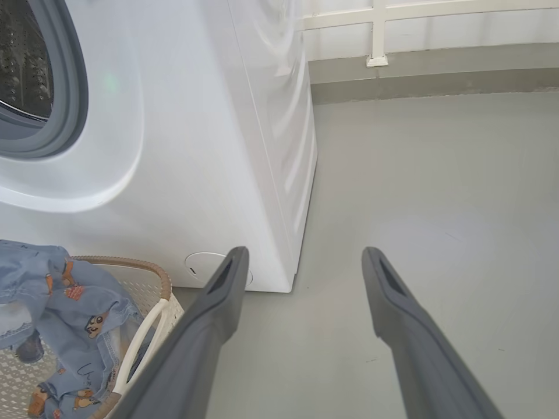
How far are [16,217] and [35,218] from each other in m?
0.040

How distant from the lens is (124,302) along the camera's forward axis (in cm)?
38.3

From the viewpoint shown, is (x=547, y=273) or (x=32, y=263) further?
(x=547, y=273)

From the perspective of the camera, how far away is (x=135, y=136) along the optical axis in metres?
0.299

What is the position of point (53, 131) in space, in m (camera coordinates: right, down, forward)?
(-0.245, -0.084, 0.318)

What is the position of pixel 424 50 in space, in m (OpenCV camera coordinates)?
(0.522, -0.575, 1.008)

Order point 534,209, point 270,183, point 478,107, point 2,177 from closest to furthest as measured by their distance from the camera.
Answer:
point 270,183 < point 2,177 < point 534,209 < point 478,107

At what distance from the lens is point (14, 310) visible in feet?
0.878

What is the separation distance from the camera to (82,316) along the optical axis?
0.358m

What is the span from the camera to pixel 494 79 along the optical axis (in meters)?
0.841

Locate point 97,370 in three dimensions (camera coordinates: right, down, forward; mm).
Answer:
(-237, 210, 380)

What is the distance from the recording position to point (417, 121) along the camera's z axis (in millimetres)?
804

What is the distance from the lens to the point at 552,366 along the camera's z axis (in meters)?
0.333

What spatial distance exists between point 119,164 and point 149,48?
0.162 m

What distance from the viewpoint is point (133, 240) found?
42.4 centimetres

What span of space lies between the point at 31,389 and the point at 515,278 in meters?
0.743

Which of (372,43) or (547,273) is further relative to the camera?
(372,43)

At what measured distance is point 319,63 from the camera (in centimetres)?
104.8

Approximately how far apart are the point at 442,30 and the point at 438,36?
21mm

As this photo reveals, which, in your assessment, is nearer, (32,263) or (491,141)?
(32,263)

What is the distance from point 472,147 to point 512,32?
0.600m

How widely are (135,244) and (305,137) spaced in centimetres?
34.4

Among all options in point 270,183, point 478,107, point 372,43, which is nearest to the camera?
point 270,183
